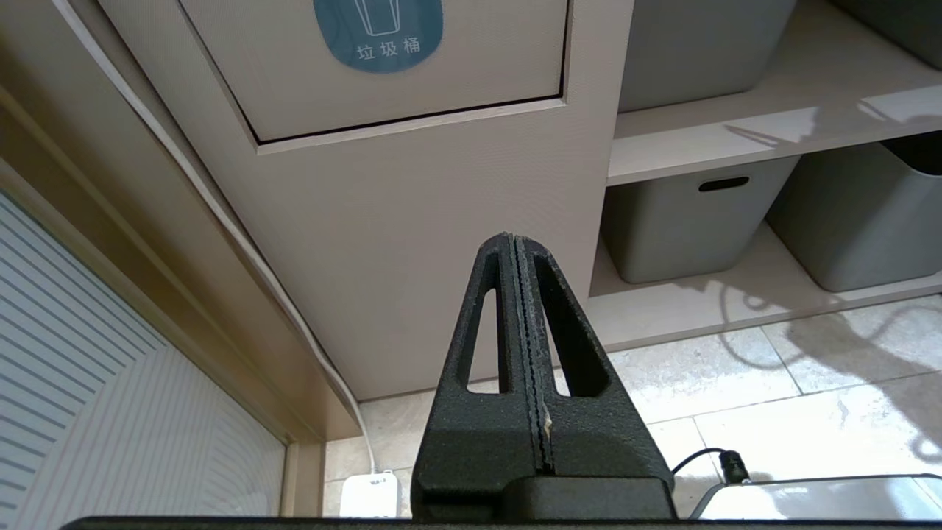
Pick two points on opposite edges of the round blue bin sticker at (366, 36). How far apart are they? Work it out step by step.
Physical span ≈ 9.9 cm
Opposite edges: (323, 36), (441, 36)
Apparent span = 441 − 323 = 118 px
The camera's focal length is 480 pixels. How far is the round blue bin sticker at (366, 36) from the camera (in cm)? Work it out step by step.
Distance = focal length × physical span / apparent span = 480 × 9.9 / 118 = 40.3 cm
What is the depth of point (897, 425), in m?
0.809
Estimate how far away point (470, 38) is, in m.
0.419
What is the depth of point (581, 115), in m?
0.479
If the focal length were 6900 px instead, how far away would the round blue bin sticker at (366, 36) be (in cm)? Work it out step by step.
Distance = focal length × physical span / apparent span = 6900 × 9.9 / 118 = 578.9 cm
